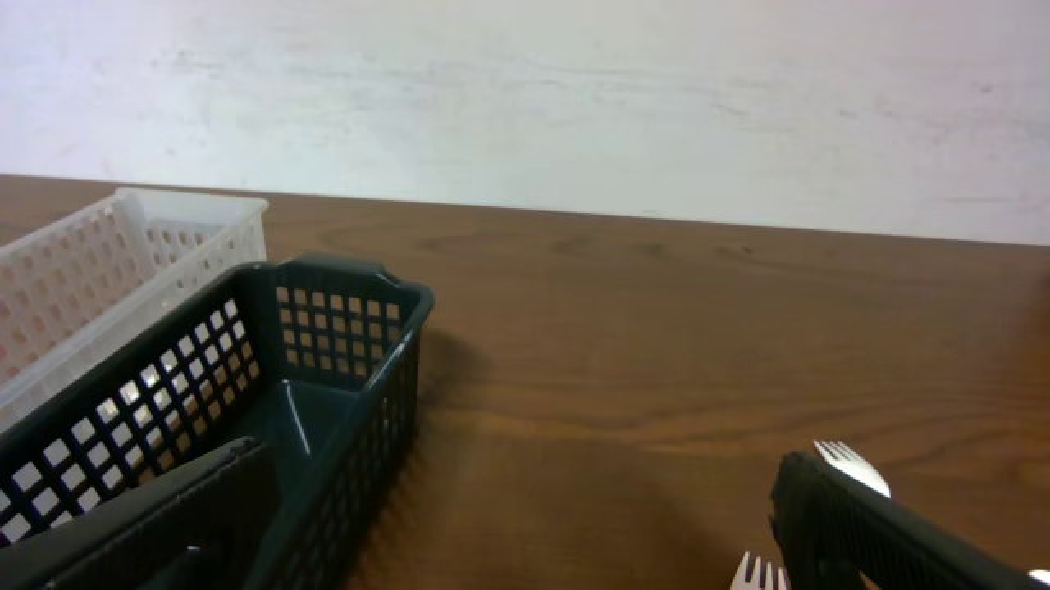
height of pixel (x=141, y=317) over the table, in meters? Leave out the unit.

0.078

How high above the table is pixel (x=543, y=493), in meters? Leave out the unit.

0.000

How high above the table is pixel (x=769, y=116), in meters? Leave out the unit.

0.124

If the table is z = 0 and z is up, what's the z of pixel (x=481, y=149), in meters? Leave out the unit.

0.073

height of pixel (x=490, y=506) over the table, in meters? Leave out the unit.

0.000

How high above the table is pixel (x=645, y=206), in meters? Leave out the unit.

0.016

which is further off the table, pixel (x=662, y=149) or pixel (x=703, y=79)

pixel (x=703, y=79)

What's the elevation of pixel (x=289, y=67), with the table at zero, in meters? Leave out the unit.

0.149

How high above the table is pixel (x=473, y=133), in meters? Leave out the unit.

0.090

